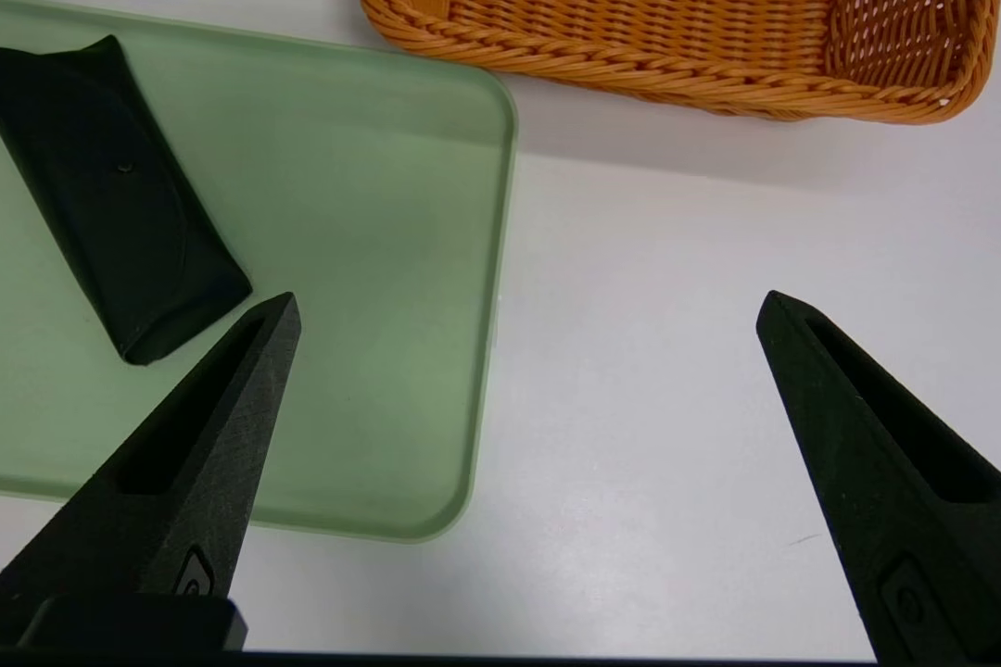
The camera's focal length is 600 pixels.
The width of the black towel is 7.2 centimetres.
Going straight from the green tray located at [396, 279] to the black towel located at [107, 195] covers 15.3 centimetres.
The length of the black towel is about 16.7 centimetres.
